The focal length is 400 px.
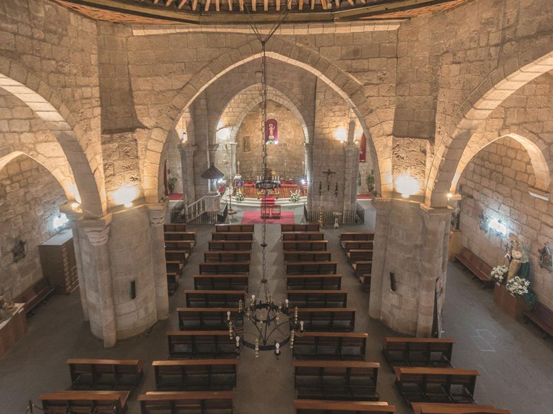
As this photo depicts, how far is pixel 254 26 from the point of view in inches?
312

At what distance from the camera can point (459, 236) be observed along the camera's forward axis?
1360cm

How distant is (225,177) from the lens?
76.6 ft

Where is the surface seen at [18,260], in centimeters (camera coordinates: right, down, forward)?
(-666, 139, 1041)

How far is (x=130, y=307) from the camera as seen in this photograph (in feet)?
29.9

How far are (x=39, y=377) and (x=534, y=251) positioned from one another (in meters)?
11.7

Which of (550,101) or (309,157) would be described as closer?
(550,101)

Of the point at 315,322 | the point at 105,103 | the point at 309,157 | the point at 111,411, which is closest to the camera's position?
the point at 111,411

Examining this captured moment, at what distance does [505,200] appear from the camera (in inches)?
447

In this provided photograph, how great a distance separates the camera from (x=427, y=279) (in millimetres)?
8661

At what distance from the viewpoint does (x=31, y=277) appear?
11.0 meters

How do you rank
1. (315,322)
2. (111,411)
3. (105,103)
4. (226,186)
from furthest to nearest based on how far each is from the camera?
(226,186), (315,322), (105,103), (111,411)

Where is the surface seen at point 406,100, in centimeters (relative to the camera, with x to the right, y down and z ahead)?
(267, -219, 824)

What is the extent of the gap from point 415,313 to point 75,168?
778 cm

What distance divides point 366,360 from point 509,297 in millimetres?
4627

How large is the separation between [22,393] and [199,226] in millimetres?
10162

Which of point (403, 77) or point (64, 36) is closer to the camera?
point (64, 36)

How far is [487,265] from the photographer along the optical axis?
1224 centimetres

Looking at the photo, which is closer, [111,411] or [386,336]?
[111,411]

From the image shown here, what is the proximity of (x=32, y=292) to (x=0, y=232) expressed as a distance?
75.5 inches

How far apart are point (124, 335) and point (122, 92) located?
5.35 metres

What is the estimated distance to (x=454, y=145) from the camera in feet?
24.6

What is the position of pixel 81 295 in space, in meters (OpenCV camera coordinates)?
(-4.78, 2.18, 9.85)
